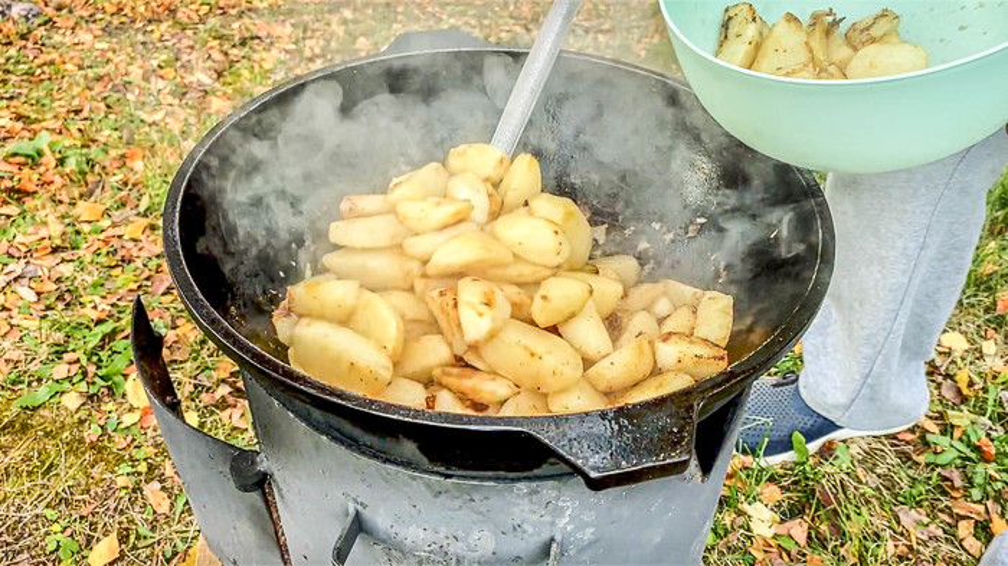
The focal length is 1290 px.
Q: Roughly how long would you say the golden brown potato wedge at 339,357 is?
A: Approx. 3.0 in.
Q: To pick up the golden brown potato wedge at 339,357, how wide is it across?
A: Approx. 1.6 in.
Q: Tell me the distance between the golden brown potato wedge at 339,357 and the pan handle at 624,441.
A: Approx. 8.9 in.
